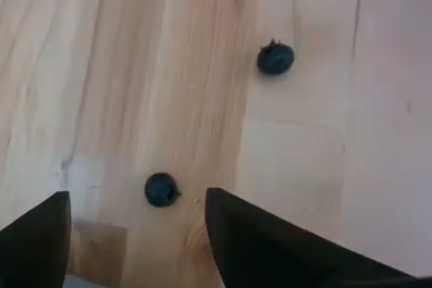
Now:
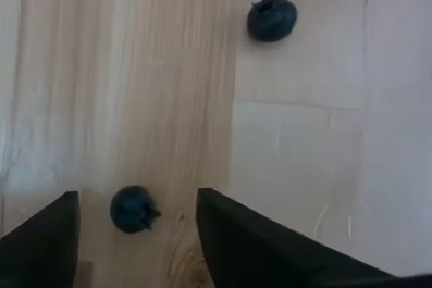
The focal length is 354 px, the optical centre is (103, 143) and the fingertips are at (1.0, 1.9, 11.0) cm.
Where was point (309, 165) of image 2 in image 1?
[302, 172]
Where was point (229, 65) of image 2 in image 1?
[242, 91]
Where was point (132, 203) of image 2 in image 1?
[161, 185]
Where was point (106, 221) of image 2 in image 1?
[140, 196]
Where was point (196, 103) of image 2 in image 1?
[215, 117]
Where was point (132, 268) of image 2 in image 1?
[157, 235]
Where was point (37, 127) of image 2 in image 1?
[96, 127]
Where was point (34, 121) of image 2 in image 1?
[94, 122]
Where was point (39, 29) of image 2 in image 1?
[103, 57]
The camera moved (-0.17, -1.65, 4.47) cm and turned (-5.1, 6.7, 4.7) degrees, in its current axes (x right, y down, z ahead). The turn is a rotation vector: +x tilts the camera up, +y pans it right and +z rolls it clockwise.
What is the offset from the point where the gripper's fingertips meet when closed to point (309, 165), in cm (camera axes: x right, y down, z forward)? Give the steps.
In image 1: (302, 172)
Lens distortion: small
With the camera's turn undone = (302, 172) rotated by (5.1, -6.7, -4.7) degrees = (251, 126)
Disparity in x = 251 - 309 = -58 px
Pixels from centre = 251 - 103 = 148 px
Depth = (focal length * move right - pixels from centre * move ahead) / disparity = (354 * (-0.17) - 148 * 4.47) / (-58) = (-60.18 - 661.56) / (-58) = -721.74 / (-58) = 12.4 cm
Right of the camera = (x - centre x) * depth / focal length = (309 - 103) * 12.4 / 354 = 7.2 cm
Down from the camera = (y - centre y) * depth / focal length = (165 - 143) * 12.4 / 354 = 0.8 cm
From the fingertips = (right, down, depth) - fingertips = (7.2, 0.8, 12.4) - (1.0, 1.9, 11.0) = (6.2, -1.1, 1.4) cm
Between the fingers? no
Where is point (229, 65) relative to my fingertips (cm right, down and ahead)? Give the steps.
In image 1: (242, 91)
Lens distortion: small
With the camera's turn undone = (242, 91) rotated by (5.1, -6.7, -4.7) degrees = (192, 51)
Disparity in x = 192 - 229 = -37 px
Pixels from centre = 192 - 103 = 89 px
Depth = (focal length * move right - pixels from centre * move ahead) / disparity = (354 * (-0.17) - 89 * 4.47) / (-37) = (-60.18 - 397.83) / (-37) = -458.01 / (-37) = 12.4 cm
Right of the camera = (x - centre x) * depth / focal length = (229 - 103) * 12.4 / 354 = 4.4 cm
Down from the camera = (y - centre y) * depth / focal length = (65 - 143) * 12.4 / 354 = -2.7 cm
From the fingertips = (right, down, depth) - fingertips = (4.4, -2.7, 12.4) - (1.0, 1.9, 11.0) = (3.4, -4.6, 1.4) cm
Between the fingers? no
